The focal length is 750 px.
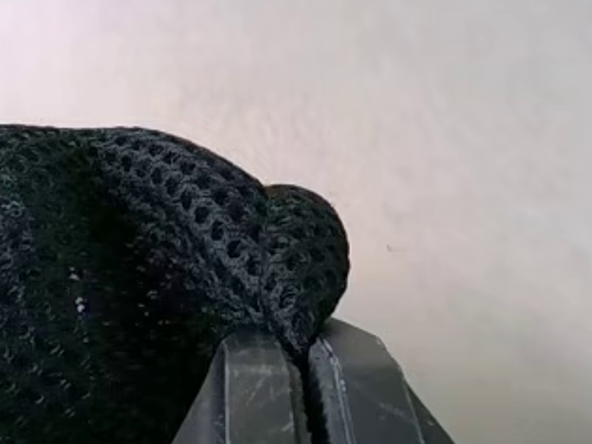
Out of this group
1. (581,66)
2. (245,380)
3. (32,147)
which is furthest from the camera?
(581,66)

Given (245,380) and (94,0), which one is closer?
(245,380)

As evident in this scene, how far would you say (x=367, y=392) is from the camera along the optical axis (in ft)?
0.241

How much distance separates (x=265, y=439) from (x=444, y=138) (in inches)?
8.61

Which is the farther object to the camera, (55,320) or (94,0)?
(94,0)

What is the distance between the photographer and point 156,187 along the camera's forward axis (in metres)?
0.103

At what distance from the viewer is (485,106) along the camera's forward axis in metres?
0.300

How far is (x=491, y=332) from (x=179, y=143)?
137 millimetres

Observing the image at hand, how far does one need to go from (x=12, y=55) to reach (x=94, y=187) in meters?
0.115

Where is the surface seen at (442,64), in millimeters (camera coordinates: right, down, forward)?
(56, -60, 306)

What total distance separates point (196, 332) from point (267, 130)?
13.5 cm

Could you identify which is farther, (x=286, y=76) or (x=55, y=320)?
(x=286, y=76)

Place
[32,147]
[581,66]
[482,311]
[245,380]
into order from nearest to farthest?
1. [245,380]
2. [32,147]
3. [482,311]
4. [581,66]

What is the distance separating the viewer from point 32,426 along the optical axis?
0.289ft

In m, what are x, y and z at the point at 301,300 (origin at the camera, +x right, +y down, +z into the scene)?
(0.001, 0.009, 0.088)

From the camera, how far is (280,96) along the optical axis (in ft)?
0.804

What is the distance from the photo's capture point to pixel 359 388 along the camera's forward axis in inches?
2.90

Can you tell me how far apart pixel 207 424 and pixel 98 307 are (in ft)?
0.109

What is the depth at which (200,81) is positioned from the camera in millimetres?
231

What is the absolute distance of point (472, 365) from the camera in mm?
204

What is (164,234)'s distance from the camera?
0.336 feet

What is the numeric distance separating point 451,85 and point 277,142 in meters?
0.098

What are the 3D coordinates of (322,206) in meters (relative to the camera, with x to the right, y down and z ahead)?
(0.003, -0.002, 0.103)
